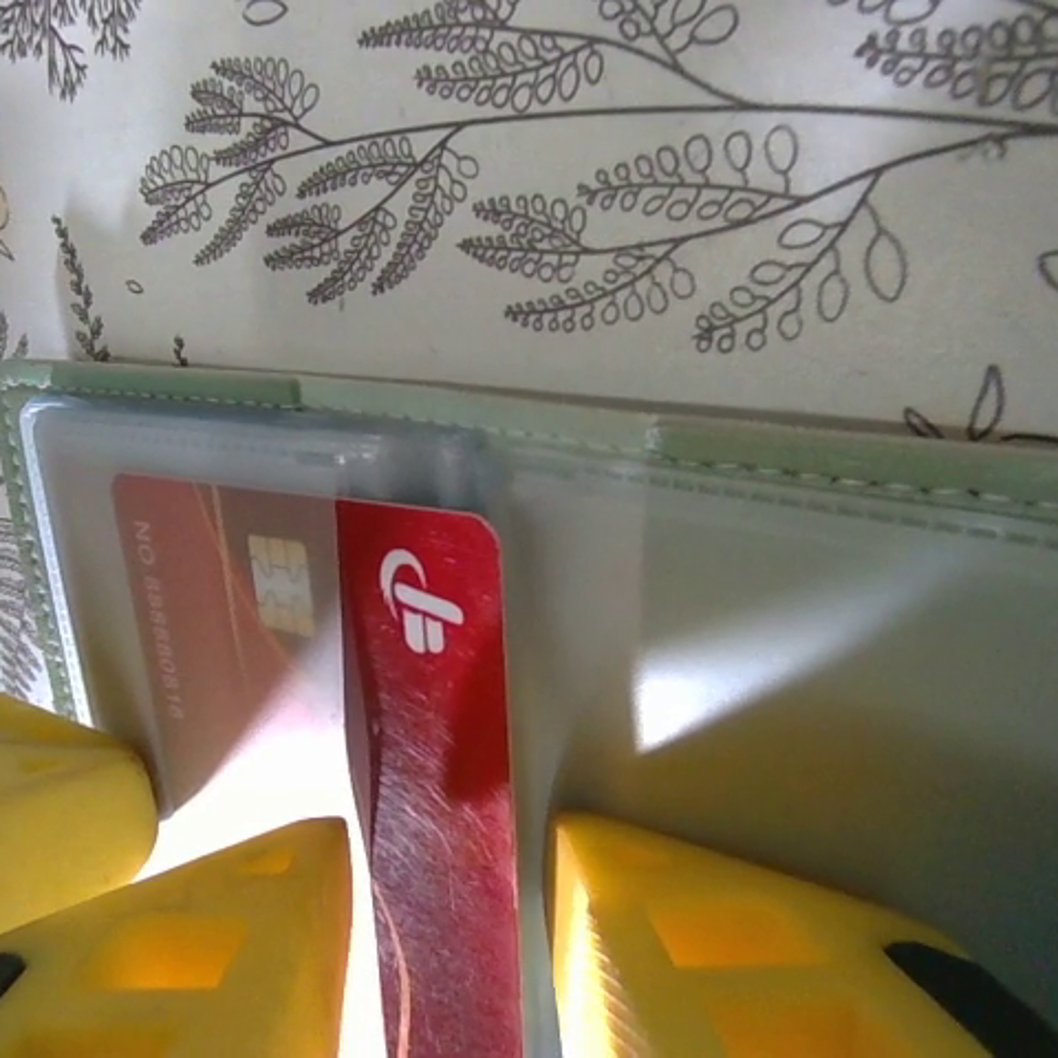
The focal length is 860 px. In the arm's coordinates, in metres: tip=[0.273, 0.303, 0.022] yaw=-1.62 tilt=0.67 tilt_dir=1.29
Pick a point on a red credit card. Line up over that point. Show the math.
Red credit card: pixel (419, 571)
Spot straight below the gripper: (457, 849)
Gap right in the image: about -0.003 m
Gap up in the image: about 0.032 m
Image right, in the arm's axes = (cos(yaw), sin(yaw)) = (cos(-1.62), sin(-1.62)) = (-0.049, -0.999)
Image up, in the arm's axes = (-sin(yaw), cos(yaw)) = (0.999, -0.049)
Move = gap right * image right + gap up * image up = -0.003 * (-0.049, -0.999) + 0.032 * (0.999, -0.049) = (0.032, 0.001) m
New position = tip + move = (0.273, 0.303) + (0.032, 0.001) = (0.305, 0.304) m
Length of the move = sqrt(0.032^2 + 0.001^2) = 0.032 m
Lined up before moving (within 0.02 m)? 0.032 >= 0.02, so no
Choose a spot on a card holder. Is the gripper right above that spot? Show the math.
Card holder: pixel (825, 655)
Spot straight below the gripper: (457, 849)
Gap right in the image: about 0.034 m
Gap up in the image: about 0.030 m
Image right, in the arm's axes = (cos(yaw), sin(yaw)) = (cos(-1.62), sin(-1.62)) = (-0.049, -0.999)
Image up, in the arm's axes = (-sin(yaw), cos(yaw)) = (0.999, -0.049)
Move = gap right * image right + gap up * image up = 0.034 * (-0.049, -0.999) + 0.030 * (0.999, -0.049) = (0.028, -0.035) m
New position = tip + move = (0.273, 0.303) + (0.028, -0.035) = (0.301, 0.268) m
Length of the move = sqrt(0.028^2 + (-0.035)^2) = 0.045 m
Lined up (within 0.02 m)? 0.045 >= 0.02, so no
